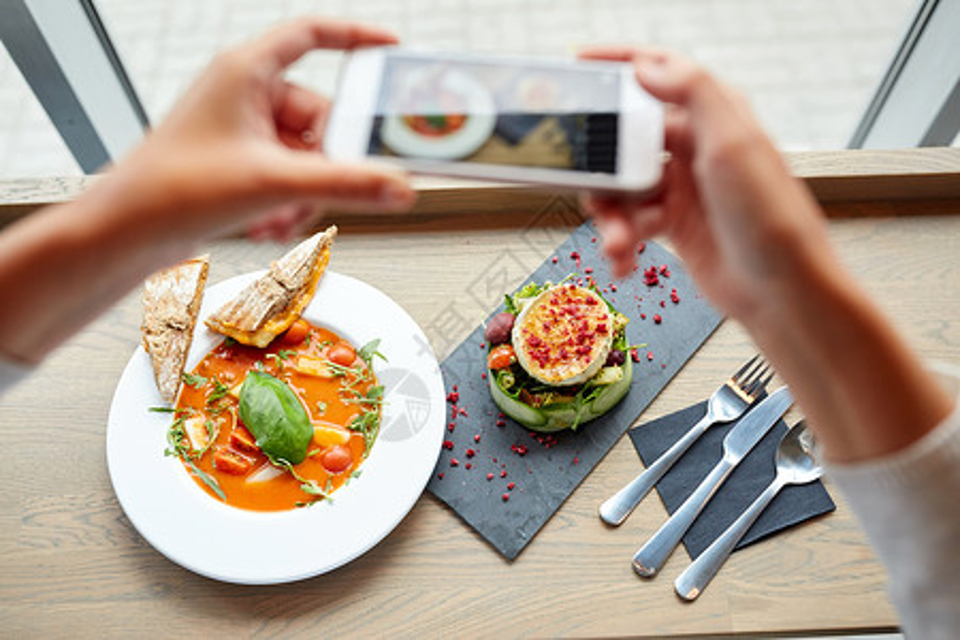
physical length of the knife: 8 inches
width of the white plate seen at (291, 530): 11 inches
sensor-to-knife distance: 40 inches
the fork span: 8 inches
